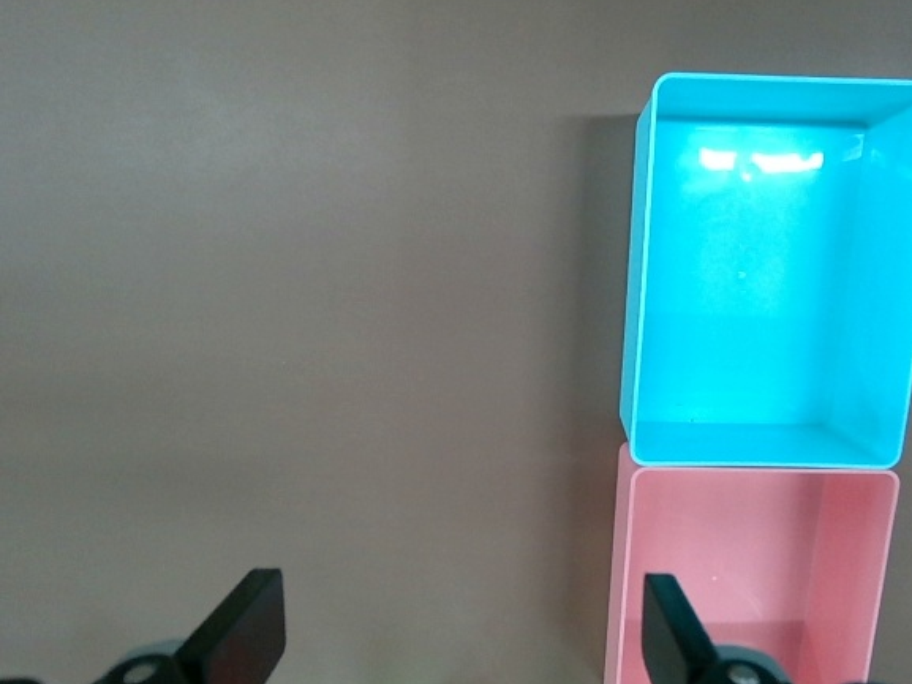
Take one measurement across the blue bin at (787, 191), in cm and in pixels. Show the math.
Physical size ≈ 32.1 cm
Edge pixels: (775, 465), (798, 78)
Size in the image = √((798 − 775)² + (465 − 78)²) = 388 px
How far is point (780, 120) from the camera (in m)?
0.564
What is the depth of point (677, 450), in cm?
55.3
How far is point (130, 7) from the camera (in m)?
0.543
